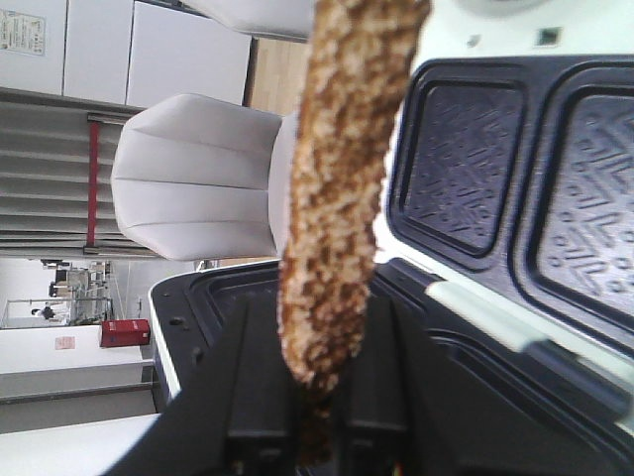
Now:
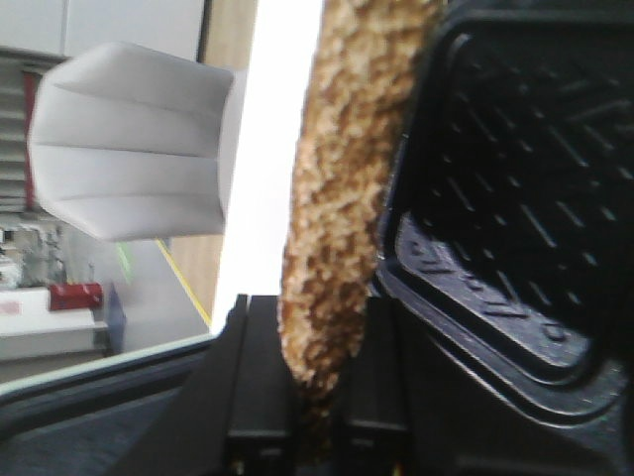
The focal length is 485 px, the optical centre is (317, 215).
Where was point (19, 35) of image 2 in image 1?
[90, 90]
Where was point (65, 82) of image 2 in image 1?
[143, 127]
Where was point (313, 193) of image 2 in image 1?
moved
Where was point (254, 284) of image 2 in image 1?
hidden
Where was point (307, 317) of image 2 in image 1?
moved
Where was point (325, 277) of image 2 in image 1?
moved
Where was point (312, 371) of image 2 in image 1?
moved
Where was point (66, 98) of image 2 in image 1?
[144, 141]
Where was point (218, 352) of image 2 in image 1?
on the gripper
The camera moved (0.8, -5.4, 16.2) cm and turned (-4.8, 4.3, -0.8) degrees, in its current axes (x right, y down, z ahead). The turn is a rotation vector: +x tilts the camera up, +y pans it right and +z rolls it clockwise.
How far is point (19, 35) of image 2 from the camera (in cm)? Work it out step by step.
Match in image 1: (90, 90)
Lens distortion: small
Without the rotation = (90, 90) rotated by (4.8, -4.3, 0.8) degrees = (39, 36)
Parallax in x = 39 - 19 = 20 px
Pixels from centre = 39 - 317 = -278 px
Depth = (focal length · move right - pixels from centre · move ahead) / parallax = (485 · 0.8 - (-278) · 16.2) / 20 = (388 - (-4503.6)) / 20 = 4891.6 / 20 = 244.6 cm
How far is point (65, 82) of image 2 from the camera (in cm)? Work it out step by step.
Match in image 1: (143, 127)
Lens distortion: small
Without the rotation = (143, 127) rotated by (4.8, -4.3, 0.8) degrees = (98, 78)
Parallax in x = 98 - 65 = 33 px
Pixels from centre = 98 - 317 = -219 px
Depth = (focal length · move right - pixels from centre · move ahead) / parallax = (485 · 0.8 - (-219) · 16.2) / 33 = (388 - (-3547.8)) / 33 = 3935.8 / 33 = 119.3 cm
